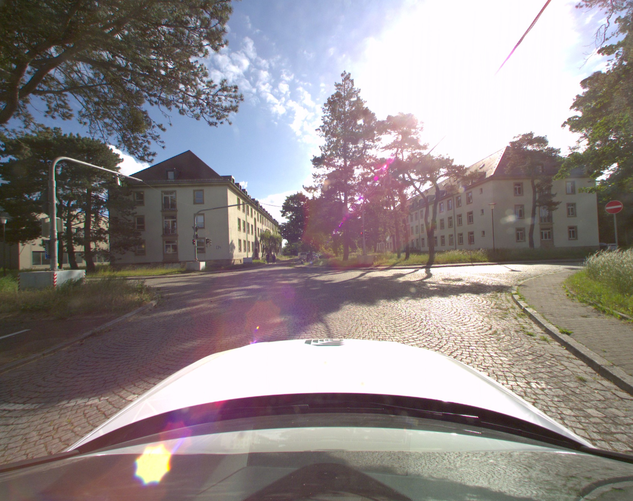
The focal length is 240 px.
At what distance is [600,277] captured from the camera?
6100 mm

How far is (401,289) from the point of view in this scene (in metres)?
9.33

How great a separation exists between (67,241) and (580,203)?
68223mm

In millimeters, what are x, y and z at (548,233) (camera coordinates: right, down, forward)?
(35250, -2389, 36641)

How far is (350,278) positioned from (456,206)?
41.1m

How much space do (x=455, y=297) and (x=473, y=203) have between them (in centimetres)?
4093

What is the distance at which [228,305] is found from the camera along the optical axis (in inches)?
289

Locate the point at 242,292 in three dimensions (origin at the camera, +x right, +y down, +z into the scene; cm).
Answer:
(-328, 177, 988)

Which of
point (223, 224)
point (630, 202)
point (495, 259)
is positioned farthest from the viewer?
point (630, 202)

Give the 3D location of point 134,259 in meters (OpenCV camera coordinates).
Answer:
(-26.38, 1.43, 33.53)

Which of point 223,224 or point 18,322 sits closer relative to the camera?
point 18,322

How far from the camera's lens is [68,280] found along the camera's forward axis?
10315mm

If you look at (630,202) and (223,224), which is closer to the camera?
(223,224)

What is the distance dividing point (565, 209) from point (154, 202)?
202 feet

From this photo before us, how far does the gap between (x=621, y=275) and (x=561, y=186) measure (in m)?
44.5

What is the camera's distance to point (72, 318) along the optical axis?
19.6 ft

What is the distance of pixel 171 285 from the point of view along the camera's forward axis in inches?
525

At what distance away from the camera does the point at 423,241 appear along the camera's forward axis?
59537 mm

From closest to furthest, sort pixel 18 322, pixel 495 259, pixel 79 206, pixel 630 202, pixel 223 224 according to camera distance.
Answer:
pixel 18 322, pixel 495 259, pixel 79 206, pixel 223 224, pixel 630 202

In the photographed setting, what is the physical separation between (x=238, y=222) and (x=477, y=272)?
35.2m

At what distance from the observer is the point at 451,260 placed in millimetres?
22728

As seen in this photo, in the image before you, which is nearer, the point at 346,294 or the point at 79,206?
the point at 346,294

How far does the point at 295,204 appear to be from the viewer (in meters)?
44.0
